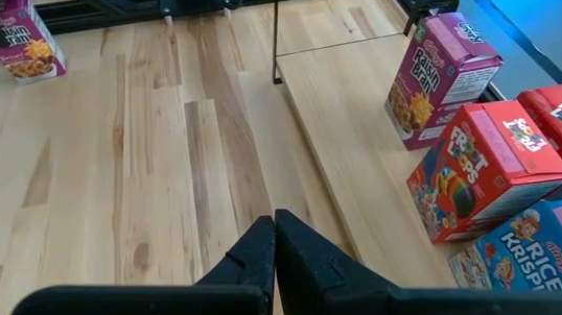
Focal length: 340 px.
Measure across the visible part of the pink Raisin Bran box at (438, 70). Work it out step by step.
Physical size ≈ 12.3 cm
Opposite edges: (391, 116), (477, 33)
Size in the image = √((477 − 391)² + (116 − 33)²) = 120 px
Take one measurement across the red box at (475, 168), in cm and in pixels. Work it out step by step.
Physical size ≈ 12.1 cm
Opposite edges: (417, 205), (538, 129)
Size in the image = √((538 − 417)² + (205 − 129)²) = 143 px
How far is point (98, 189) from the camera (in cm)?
42.9
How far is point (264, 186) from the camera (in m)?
0.420
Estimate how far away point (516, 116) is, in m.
0.250
